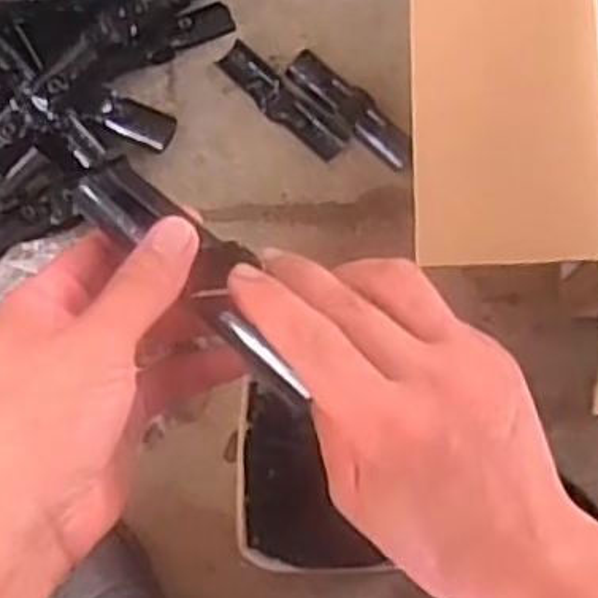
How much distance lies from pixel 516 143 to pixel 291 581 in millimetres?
366

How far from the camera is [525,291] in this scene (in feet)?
2.573

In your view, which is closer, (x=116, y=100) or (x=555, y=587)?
(x=555, y=587)

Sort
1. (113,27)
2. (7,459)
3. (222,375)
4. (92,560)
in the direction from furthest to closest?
(113,27), (92,560), (222,375), (7,459)

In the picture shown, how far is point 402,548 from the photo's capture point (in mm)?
355

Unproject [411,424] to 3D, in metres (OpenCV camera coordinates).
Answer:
(0.038, 0.042, 0.331)

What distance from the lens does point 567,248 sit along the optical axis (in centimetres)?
65.0

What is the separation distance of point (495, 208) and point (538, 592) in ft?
1.187

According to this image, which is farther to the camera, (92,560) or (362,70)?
(362,70)

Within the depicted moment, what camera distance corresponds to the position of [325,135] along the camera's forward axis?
0.797 meters

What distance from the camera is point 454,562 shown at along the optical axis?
35.0 centimetres

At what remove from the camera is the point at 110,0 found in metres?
0.776

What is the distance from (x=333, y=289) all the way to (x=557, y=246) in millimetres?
323

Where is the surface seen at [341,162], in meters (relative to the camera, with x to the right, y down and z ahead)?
(0.036, -0.115, 0.795)

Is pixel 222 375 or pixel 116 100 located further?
pixel 116 100

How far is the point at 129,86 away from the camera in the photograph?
804mm

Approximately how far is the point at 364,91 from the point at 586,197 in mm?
229

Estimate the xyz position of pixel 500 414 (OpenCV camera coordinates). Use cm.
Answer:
(7.2, 4.1, 35.2)

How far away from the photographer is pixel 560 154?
66.7 centimetres

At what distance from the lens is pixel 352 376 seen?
1.128 feet

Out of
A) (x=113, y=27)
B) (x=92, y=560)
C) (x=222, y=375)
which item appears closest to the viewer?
(x=222, y=375)

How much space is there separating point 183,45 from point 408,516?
1.820ft

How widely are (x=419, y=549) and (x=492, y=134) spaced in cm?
40.5
